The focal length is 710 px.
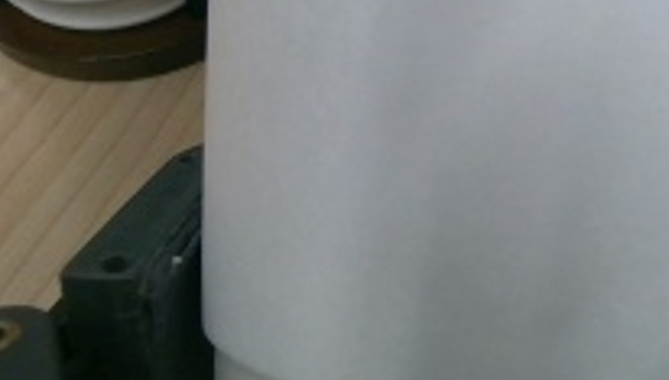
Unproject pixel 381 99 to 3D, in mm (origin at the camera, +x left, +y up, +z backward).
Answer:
(-4, 7, -56)

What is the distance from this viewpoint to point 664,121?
51mm

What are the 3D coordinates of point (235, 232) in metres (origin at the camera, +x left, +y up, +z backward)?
(0.009, -0.004, -0.068)

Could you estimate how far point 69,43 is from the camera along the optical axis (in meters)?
0.21

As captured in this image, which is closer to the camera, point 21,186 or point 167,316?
point 167,316

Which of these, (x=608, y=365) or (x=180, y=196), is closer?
(x=608, y=365)

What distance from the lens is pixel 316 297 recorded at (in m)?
0.06

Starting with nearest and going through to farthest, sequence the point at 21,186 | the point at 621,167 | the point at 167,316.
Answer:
1. the point at 621,167
2. the point at 167,316
3. the point at 21,186

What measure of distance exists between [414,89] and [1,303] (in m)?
0.17

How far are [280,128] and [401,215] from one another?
0.01m

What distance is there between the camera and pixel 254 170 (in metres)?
0.06

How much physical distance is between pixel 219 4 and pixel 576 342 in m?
0.04

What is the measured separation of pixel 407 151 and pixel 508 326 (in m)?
0.02

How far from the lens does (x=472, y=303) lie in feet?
0.19

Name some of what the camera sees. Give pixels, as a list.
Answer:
- dark wire holder [86, 43]

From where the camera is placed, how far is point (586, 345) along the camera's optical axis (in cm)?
5.6

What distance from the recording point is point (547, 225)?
54 mm

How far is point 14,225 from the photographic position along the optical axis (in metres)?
0.20
